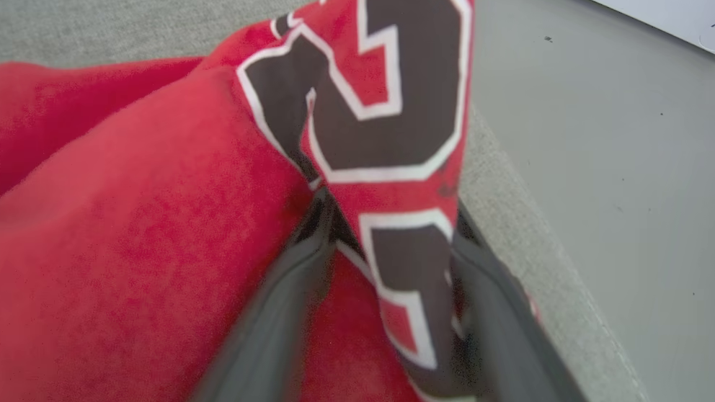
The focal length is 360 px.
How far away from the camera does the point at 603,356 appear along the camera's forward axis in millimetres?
141

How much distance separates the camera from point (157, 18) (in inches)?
4.86

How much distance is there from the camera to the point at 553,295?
0.142m

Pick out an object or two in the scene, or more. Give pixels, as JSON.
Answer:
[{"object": "floor", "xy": [676, 209]}]

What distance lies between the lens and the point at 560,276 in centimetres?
14.6

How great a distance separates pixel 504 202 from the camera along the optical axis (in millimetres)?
147

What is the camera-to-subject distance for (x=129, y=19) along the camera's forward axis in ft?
0.396
